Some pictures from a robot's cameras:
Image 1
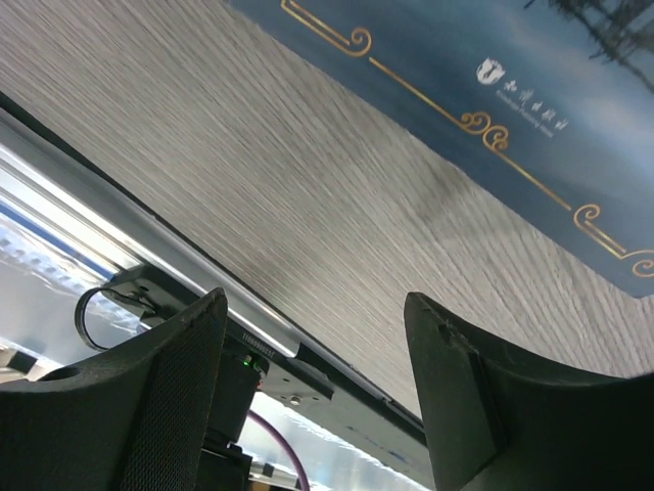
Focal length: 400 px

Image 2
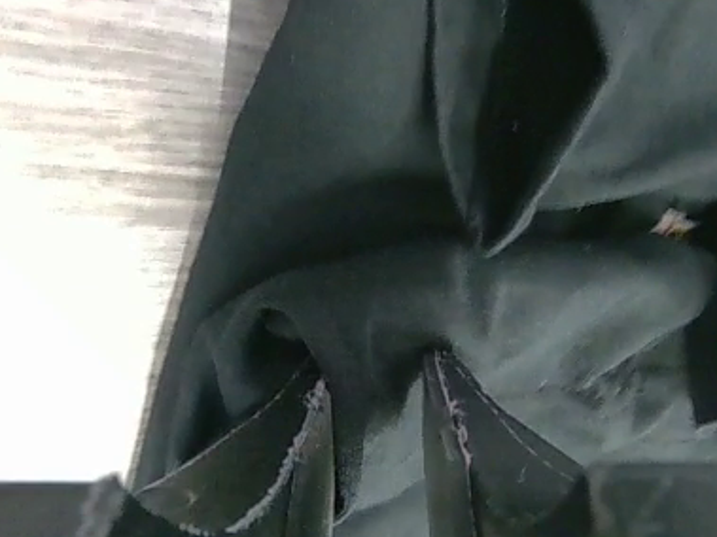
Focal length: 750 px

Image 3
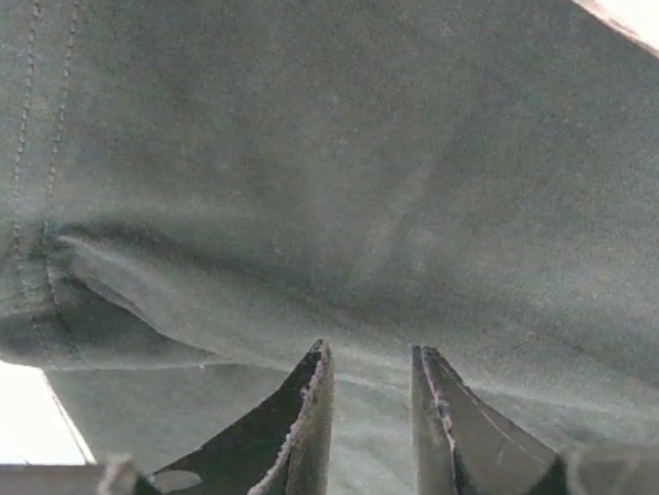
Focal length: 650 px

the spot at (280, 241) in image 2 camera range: 15.1 cm
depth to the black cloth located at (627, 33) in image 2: 15.2 cm
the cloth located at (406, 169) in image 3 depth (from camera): 14.9 cm
